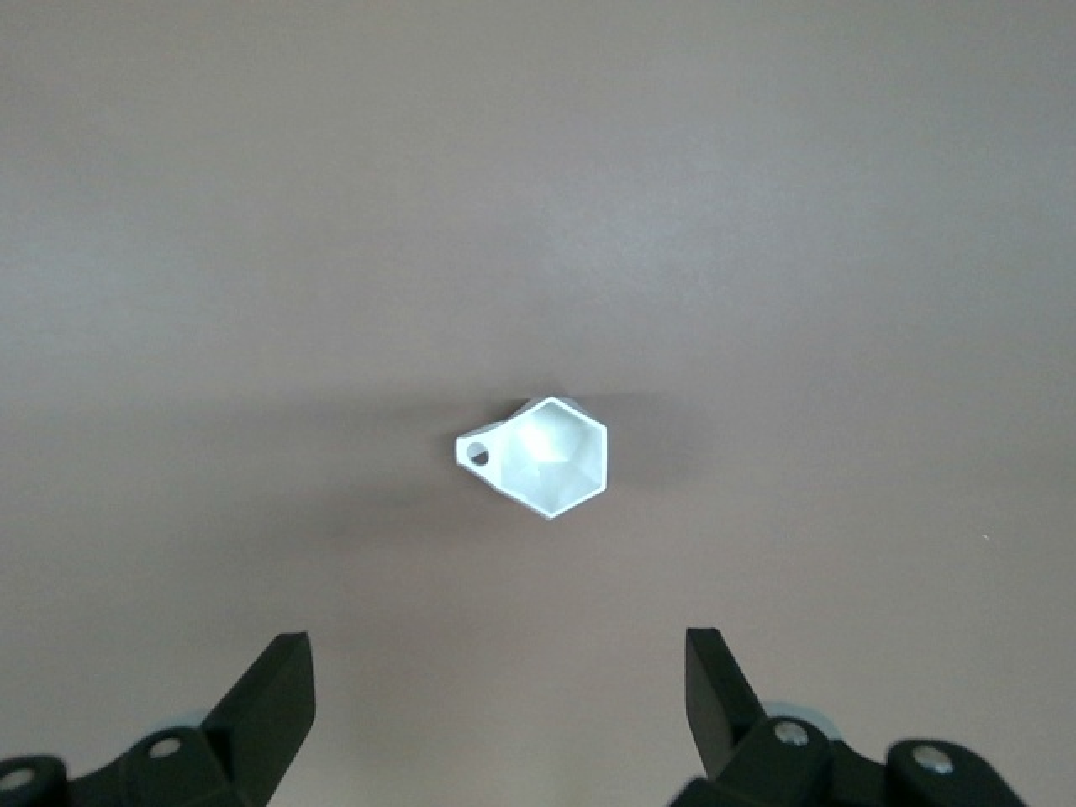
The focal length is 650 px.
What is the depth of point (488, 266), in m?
0.53
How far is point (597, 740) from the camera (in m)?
0.59
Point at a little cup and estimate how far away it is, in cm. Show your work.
Pixel: (547, 458)
Edges: (487, 485), (605, 432)
Size in pixels = √((605 − 487)² + (485 − 432)²) = 129 px
Physical size ≈ 9.5 cm
Depth = focal length × physical size ÷ size in pixels = 650 × 9.5 ÷ 129 = 47.9 cm
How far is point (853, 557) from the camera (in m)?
0.56
